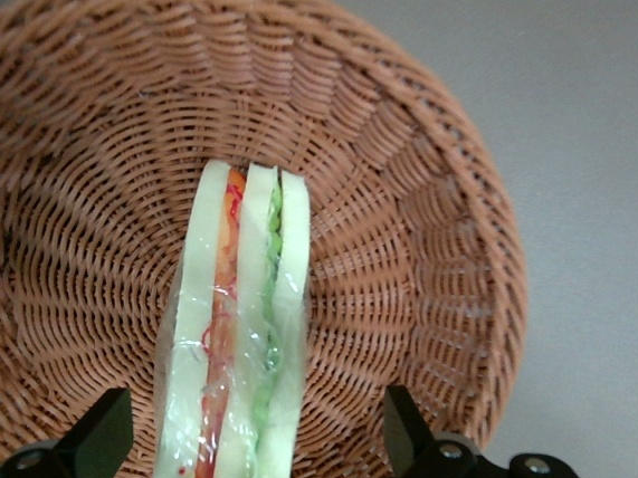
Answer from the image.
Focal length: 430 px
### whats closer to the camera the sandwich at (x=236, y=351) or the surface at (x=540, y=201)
the sandwich at (x=236, y=351)

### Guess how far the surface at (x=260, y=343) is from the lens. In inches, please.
6.1 inches

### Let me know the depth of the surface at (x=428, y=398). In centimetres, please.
22.0 centimetres

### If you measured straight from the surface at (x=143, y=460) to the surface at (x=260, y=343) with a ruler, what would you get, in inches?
5.8 inches

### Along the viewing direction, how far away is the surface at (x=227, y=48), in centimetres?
18.4 centimetres

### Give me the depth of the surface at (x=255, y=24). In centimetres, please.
17.2 centimetres

